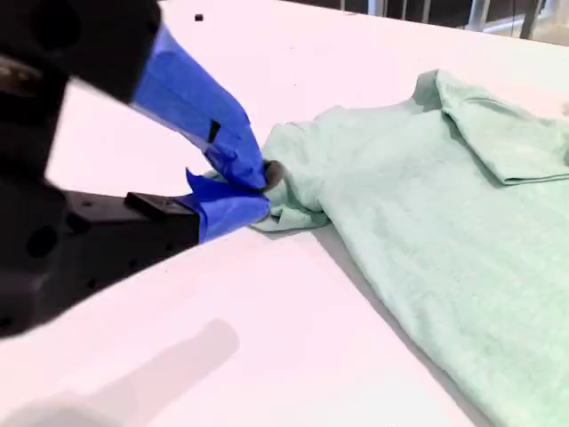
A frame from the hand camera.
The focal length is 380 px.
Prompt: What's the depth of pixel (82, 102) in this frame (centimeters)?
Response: around 37.7cm

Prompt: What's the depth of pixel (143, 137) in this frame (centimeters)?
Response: around 30.2cm

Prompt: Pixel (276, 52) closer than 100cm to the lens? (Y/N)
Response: Y

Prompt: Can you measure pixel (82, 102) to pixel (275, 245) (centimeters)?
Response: around 30.7cm

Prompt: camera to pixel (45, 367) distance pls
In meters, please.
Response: around 0.135m

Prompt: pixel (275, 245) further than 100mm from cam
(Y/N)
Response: Y

